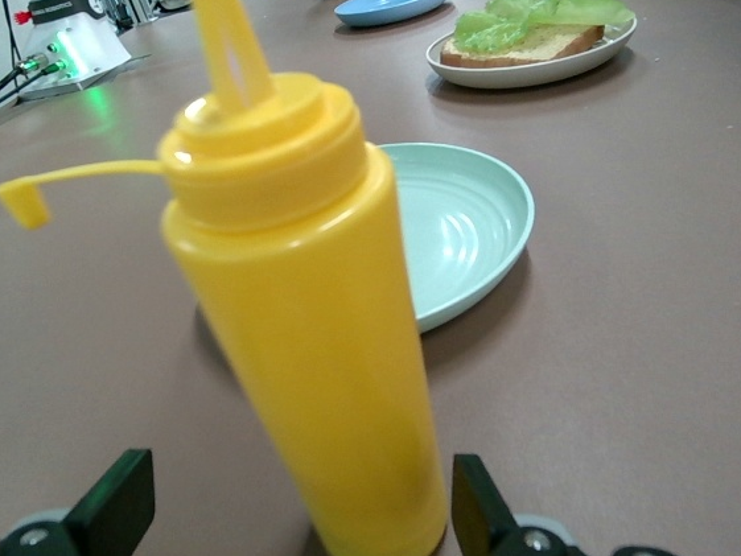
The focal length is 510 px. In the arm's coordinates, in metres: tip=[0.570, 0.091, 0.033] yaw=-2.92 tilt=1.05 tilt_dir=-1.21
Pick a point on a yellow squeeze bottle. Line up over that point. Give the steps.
Yellow squeeze bottle: at (280, 222)
Where the gripper would land: (336, 521)
Gap right in the image ≈ 0.025 m, after correcting for the viewing angle (in raw pixels, the point is left of the landing spot)
Gap up in the image ≈ -0.021 m, after correcting for the viewing angle (in raw pixels, the point is above the landing spot)
Image right, in the arm's axes = (cos(yaw), sin(yaw)) = (cos(-2.92), sin(-2.92)) = (-0.976, -0.220)
Image up, in the arm's axes = (-sin(yaw), cos(yaw)) = (0.220, -0.976)
Move = gap right * image right + gap up * image up = 0.025 * (-0.976, -0.220) + (-0.021) * (0.220, -0.976) = (-0.029, 0.015) m
New position = tip + move = (0.570, 0.091) + (-0.029, 0.015) = (0.541, 0.106) m
Distance to move = sqrt((-0.029)^2 + 0.015^2) = 0.033 m
Lined up to begin with (within 0.02 m)? 0.033 >= 0.02, so no
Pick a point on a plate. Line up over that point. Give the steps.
Plate: at (465, 206)
Where the gripper would land: (336, 521)
Gap right in the image ≈ 0.086 m
Gap up in the image ≈ 0.185 m
Image right, in the arm's axes = (cos(yaw), sin(yaw)) = (cos(-2.92), sin(-2.92)) = (-0.976, -0.220)
Image up, in the arm's axes = (-sin(yaw), cos(yaw)) = (0.220, -0.976)
Move = gap right * image right + gap up * image up = 0.086 * (-0.976, -0.220) + 0.185 * (0.220, -0.976) = (-0.043, -0.199) m
New position = tip + move = (0.570, 0.091) + (-0.043, -0.199) = (0.527, -0.108) m
Distance to move = sqrt((-0.043)^2 + (-0.199)^2) = 0.204 m
Lined up to begin with (within 0.02 m)? 0.204 >= 0.02, so no
